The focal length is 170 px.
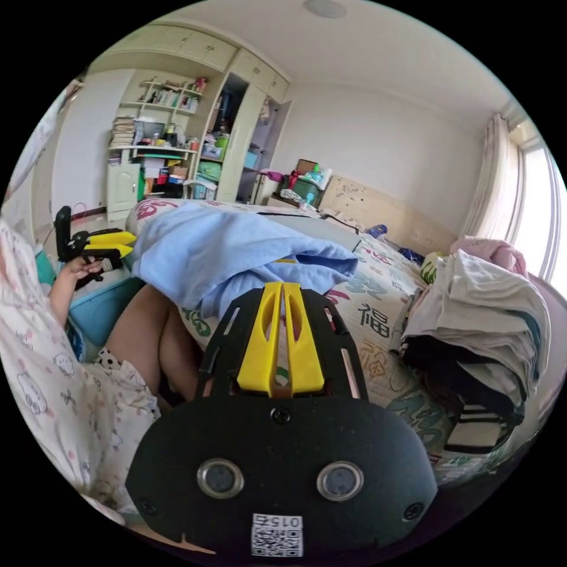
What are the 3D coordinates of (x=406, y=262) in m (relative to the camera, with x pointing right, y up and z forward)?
(1.327, 0.288, 1.541)

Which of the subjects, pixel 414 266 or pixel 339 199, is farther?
pixel 339 199

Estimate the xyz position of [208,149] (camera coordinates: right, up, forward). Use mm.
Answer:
(-1338, 2456, 2163)

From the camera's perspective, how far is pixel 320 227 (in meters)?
1.216

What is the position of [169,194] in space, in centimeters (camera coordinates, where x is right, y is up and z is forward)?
(-205.6, 168.5, 228.4)

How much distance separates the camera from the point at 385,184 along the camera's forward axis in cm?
219.9

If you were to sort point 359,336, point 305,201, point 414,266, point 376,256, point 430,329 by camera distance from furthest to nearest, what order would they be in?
1. point 305,201
2. point 414,266
3. point 376,256
4. point 359,336
5. point 430,329

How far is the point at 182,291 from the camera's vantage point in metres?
0.317

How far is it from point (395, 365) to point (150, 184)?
355.7 cm

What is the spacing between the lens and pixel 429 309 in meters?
0.260

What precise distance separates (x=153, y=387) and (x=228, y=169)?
139.38 inches

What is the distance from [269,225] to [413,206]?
2.972 meters

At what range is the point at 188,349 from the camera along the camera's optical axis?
1.611 feet

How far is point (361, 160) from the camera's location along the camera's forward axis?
2244 millimetres

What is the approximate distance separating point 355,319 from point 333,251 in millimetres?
179

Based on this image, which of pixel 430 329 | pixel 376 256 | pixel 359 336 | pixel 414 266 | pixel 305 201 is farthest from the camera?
pixel 305 201

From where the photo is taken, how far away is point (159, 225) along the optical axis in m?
0.429

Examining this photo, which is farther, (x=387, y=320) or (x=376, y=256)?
(x=376, y=256)

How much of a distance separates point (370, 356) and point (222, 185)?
360.0cm

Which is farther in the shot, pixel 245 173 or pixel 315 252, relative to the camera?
pixel 245 173

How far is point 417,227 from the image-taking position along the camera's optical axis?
2.132m

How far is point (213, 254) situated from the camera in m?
0.304

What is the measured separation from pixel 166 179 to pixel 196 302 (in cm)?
329.5
